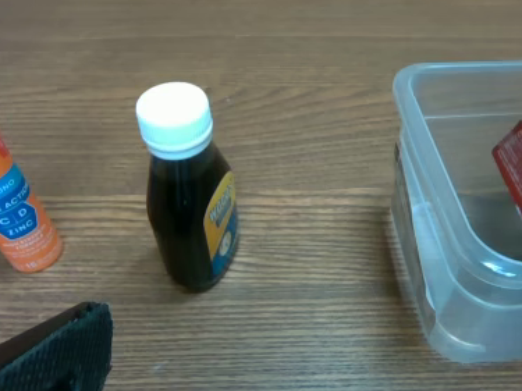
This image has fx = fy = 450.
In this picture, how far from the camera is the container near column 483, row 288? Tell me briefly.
About 16.5 cm.

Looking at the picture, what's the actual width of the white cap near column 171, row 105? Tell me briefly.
Around 2.8 cm across.

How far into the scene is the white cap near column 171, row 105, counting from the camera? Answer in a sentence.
The depth is 18.5 cm.

